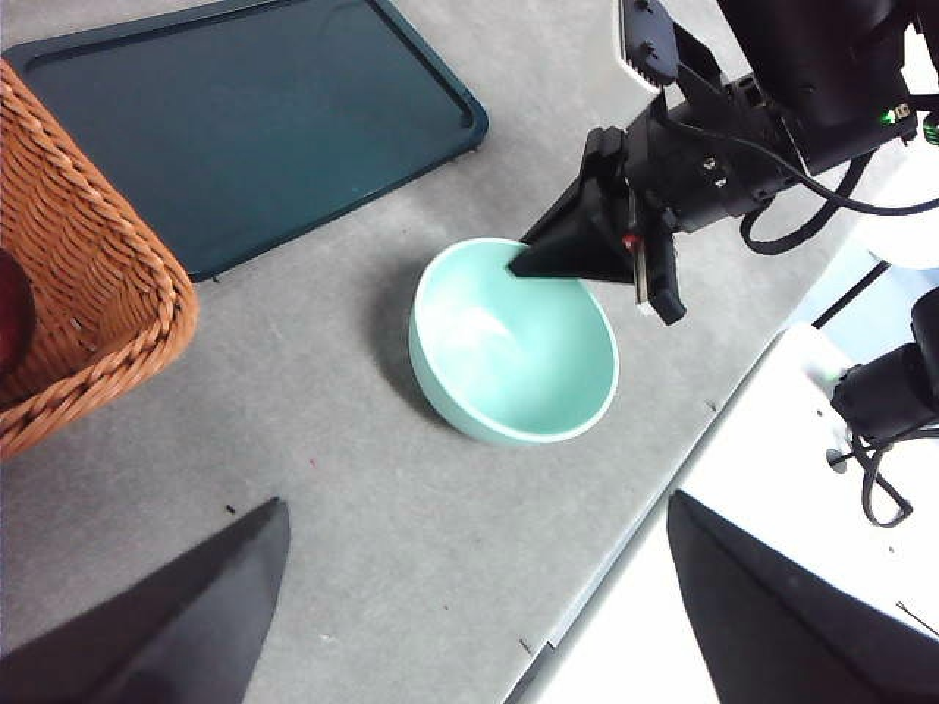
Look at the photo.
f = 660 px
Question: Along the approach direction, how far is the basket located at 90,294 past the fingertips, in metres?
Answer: about 0.184 metres

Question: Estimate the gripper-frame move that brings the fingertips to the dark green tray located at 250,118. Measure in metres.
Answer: left by 0.141 metres, up by 0.062 metres, forward by 0.325 metres

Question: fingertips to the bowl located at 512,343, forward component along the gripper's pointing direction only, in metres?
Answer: about 0.288 metres

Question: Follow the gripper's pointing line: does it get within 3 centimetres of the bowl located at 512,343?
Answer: no

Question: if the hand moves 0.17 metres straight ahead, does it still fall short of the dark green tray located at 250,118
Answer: yes

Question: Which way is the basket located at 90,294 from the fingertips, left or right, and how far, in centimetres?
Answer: left by 17.5 centimetres

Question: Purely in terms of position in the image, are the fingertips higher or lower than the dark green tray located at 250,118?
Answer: lower

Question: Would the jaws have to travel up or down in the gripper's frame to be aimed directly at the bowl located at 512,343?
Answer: down

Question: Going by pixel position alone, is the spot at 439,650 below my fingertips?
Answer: yes

